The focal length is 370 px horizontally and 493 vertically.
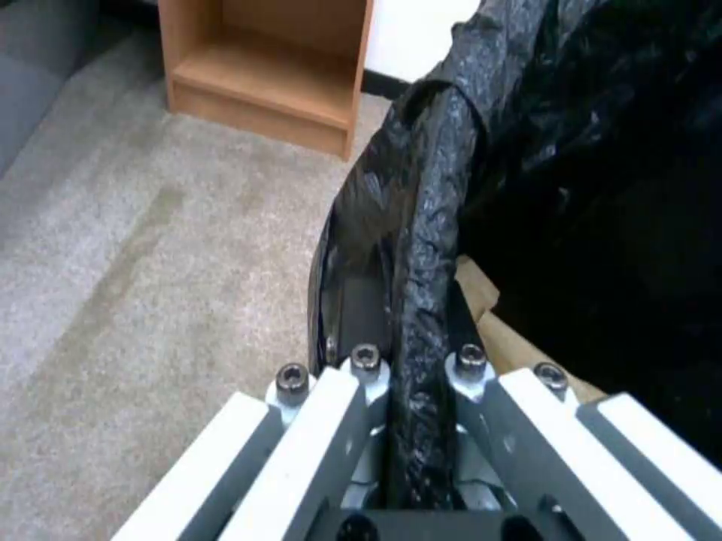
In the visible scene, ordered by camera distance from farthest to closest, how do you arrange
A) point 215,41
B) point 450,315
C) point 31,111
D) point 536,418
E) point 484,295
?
point 215,41
point 31,111
point 484,295
point 450,315
point 536,418

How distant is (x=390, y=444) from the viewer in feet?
0.309

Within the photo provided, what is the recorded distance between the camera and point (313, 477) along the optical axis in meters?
0.066

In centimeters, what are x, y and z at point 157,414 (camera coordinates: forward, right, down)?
(40.8, -22.8, 12.3)

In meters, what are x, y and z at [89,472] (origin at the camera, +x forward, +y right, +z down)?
(0.362, -0.271, 0.154)

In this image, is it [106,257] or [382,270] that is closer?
[382,270]

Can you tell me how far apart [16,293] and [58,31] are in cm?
45.3

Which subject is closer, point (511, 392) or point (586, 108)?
point (511, 392)

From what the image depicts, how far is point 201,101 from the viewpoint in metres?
0.766

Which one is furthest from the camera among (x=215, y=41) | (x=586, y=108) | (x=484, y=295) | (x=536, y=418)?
(x=215, y=41)

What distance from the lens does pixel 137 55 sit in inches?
34.32

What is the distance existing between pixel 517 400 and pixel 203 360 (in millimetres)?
451

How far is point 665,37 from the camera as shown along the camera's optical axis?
0.163 m

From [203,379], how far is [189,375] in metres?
0.017

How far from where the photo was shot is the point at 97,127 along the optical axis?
2.230 ft

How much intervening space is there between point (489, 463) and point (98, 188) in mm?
693

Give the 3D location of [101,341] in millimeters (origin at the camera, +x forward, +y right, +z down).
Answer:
(444, -316, 67)

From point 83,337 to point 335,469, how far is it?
19.49 inches

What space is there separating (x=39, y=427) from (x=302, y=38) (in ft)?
2.776

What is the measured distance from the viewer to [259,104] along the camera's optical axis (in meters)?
0.760

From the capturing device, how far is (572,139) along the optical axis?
187 mm

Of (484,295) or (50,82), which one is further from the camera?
(50,82)

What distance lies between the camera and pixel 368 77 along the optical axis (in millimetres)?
1027
